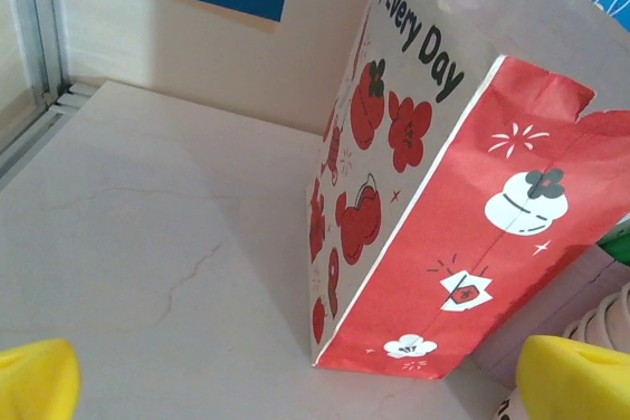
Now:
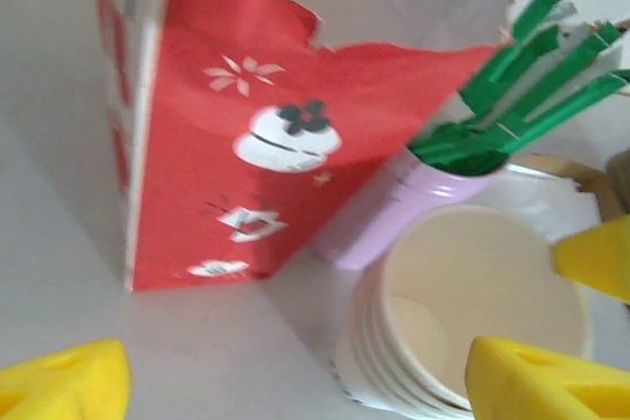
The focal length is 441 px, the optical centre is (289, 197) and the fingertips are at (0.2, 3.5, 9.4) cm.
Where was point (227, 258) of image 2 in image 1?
[424, 333]
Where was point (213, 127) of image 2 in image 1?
[476, 185]
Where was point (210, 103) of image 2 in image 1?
[482, 162]
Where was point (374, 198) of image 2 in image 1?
[556, 298]
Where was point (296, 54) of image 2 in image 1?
[565, 124]
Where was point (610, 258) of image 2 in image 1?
out of view
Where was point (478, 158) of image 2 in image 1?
out of view
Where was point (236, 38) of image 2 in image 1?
[528, 109]
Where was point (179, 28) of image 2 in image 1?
[491, 99]
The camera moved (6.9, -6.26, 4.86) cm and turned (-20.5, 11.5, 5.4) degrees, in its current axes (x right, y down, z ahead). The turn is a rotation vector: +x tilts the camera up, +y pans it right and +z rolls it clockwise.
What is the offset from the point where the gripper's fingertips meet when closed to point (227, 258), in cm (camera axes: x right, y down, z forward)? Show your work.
In image 1: (424, 333)
Lens distortion: small
Without the rotation = (424, 333) rotated by (20.5, -11.5, -5.4) degrees = (332, 161)
Shift in x = 332 - 227 = 105 px
Pixels from centre = 332 - 289 = 43 px
Depth = (focal length * move right - pixels from centre * move ahead) / shift = (441 * 6.9 - 43 * 4.86) / 105 = (3042.9 - 208.98) / 105 = 2833.92 / 105 = 27.0 cm
Right of the camera = (x - centre x) * depth / focal length = (227 - 289) * 27.0 / 441 = -3.8 cm
Down from the camera = (y - centre y) * depth / focal length = (258 - 197) * 27.0 / 441 = 3.7 cm
Offset = (right, down, depth) - fingertips = (-3.8, 3.7, 27.0) - (0.2, 3.5, 9.4) = (-4.0, 0.2, 17.6) cm
Would the fingertips close on that exact spot? no
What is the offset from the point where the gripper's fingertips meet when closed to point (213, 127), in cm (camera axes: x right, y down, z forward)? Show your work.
In image 1: (476, 185)
Lens distortion: small
Without the rotation = (476, 185) rotated by (20.5, -11.5, -5.4) degrees = (379, 10)
Shift in x = 379 - 213 = 166 px
Pixels from centre = 379 - 289 = 90 px
Depth = (focal length * move right - pixels from centre * move ahead) / shift = (441 * 6.9 - 90 * 4.86) / 166 = (3042.9 - 437.4) / 166 = 2605.5 / 166 = 15.7 cm
Right of the camera = (x - centre x) * depth / focal length = (213 - 289) * 15.7 / 441 = -2.7 cm
Down from the camera = (y - centre y) * depth / focal length = (127 - 197) * 15.7 / 441 = -2.5 cm
Offset = (right, down, depth) - fingertips = (-2.7, -2.5, 15.7) - (0.2, 3.5, 9.4) = (-2.9, -6.0, 6.3) cm
Would the fingertips close on that exact spot? no
